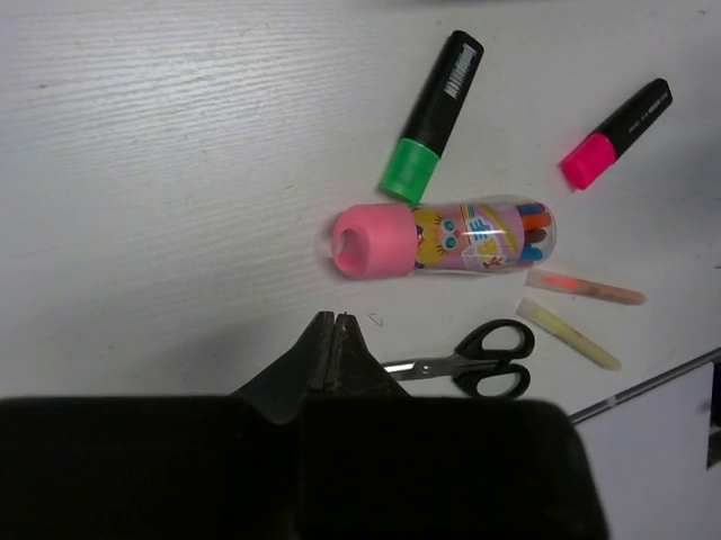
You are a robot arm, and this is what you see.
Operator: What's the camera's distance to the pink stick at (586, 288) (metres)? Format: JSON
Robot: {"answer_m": 0.333}
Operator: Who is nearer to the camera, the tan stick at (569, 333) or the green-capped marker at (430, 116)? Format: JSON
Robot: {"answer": "green-capped marker"}
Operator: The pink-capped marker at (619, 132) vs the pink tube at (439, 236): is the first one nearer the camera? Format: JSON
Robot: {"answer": false}
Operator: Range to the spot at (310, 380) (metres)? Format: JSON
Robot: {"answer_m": 0.087}
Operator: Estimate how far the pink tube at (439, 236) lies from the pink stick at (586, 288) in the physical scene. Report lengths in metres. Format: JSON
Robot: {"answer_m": 0.160}
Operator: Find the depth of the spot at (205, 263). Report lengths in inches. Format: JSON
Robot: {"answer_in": 9.5}
